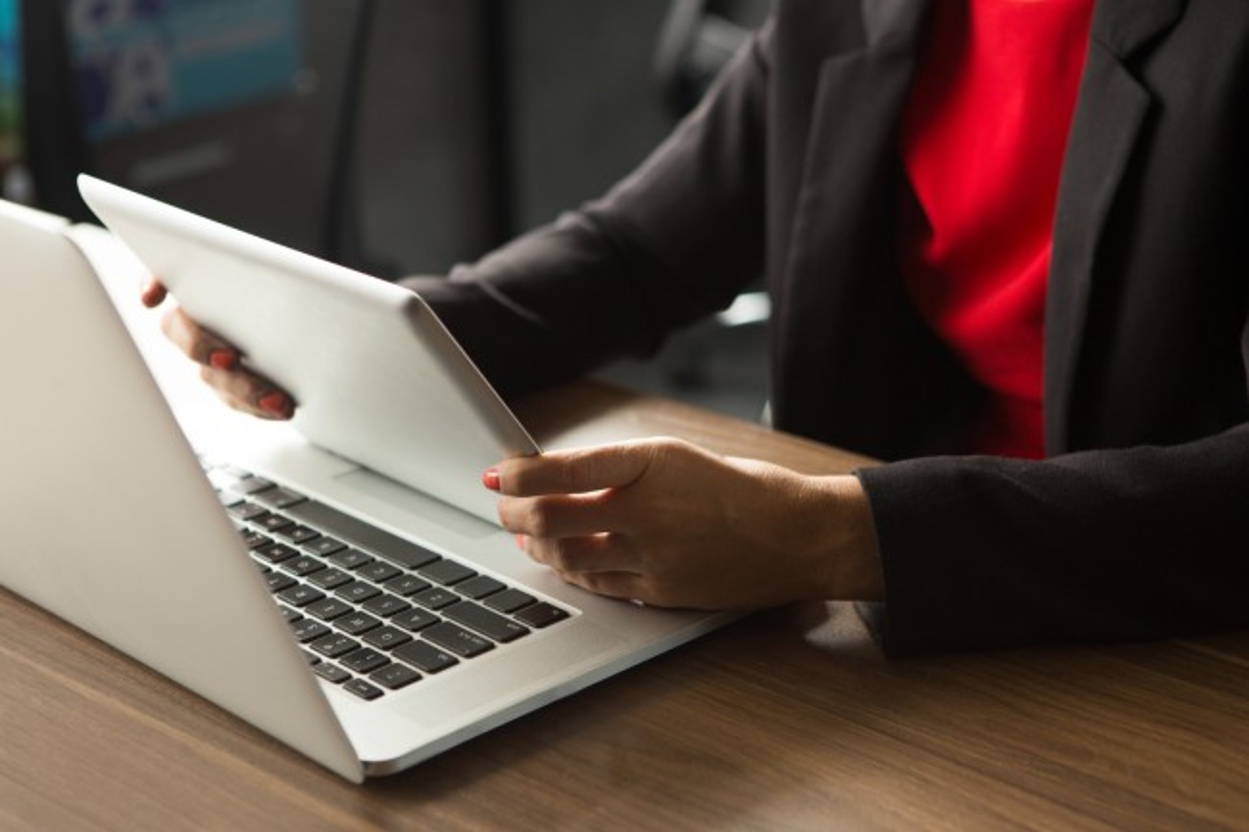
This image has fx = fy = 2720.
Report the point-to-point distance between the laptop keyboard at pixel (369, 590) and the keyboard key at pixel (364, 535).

roughly 0.08m

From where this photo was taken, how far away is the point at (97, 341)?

1.26m or so.

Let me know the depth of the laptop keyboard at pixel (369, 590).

1.46m.

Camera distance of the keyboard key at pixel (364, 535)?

Close to 1.54m.

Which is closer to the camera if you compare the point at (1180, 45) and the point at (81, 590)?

The point at (81, 590) is in front.

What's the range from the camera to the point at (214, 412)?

Somewhere near 1.74m.

